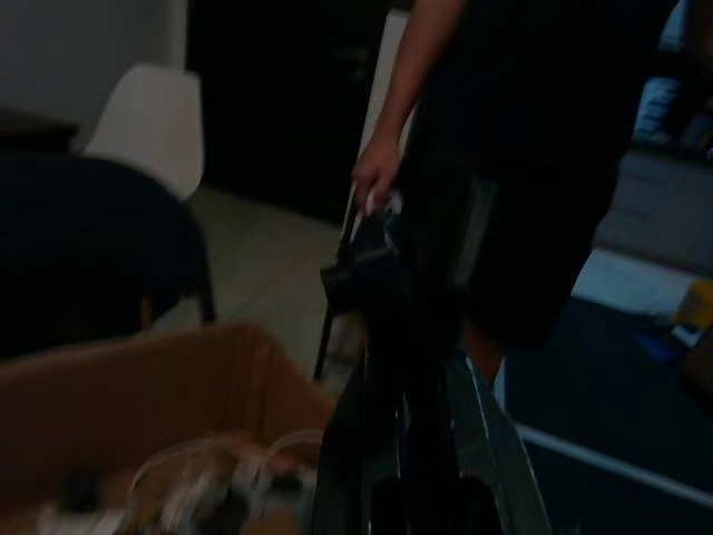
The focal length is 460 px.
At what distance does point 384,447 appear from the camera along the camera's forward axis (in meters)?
0.071

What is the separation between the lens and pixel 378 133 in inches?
32.42

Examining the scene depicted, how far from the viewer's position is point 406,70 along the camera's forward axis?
79.6 cm

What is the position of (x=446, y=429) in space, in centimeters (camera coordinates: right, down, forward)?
(1.3, 2.6, 7.2)

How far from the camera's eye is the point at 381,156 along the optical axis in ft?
2.666

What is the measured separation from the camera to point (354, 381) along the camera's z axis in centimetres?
8.7

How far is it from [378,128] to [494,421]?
2.625ft

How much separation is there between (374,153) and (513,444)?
782 mm

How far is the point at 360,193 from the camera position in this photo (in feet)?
2.732

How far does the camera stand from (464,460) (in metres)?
0.066

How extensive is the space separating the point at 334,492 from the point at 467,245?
0.165ft

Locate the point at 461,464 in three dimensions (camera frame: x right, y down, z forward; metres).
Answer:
(0.014, 0.029, 0.066)

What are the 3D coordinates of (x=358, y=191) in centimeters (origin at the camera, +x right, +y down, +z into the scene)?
(-1.2, -13.7, 83.6)

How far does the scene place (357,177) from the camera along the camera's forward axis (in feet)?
2.696

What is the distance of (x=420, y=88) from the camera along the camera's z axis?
80.9 cm
